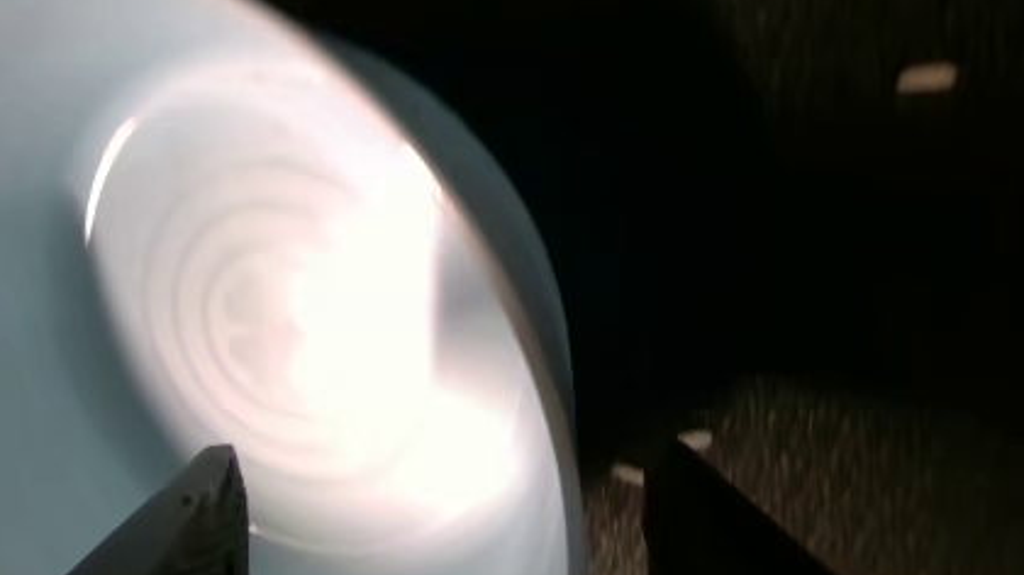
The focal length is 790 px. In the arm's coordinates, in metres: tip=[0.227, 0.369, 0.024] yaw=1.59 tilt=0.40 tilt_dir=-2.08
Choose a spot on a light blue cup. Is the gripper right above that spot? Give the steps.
Light blue cup: at (64, 154)
Spot straight below the gripper: (522, 403)
Offset right in the image: about -0.078 m
Offset up in the image: about 0.036 m
Image right, in the arm's axes = (cos(yaw), sin(yaw)) = (cos(1.59), sin(1.59)) = (-0.019, 1.000)
Image up, in the arm's axes = (-sin(yaw), cos(yaw)) = (-1.000, -0.019)
Move = offset right * image right + offset up * image up = -0.078 * (-0.019, 1.000) + 0.036 * (-1.000, -0.019) = (-0.035, -0.079) m
Goal = tip + move = (0.227, 0.369) + (-0.035, -0.079) = (0.192, 0.290) m
Distance to move = sqrt((-0.035)^2 + (-0.079)^2) = 0.086 m
Lined up (within 0.02 m)? 0.086 >= 0.02, so no
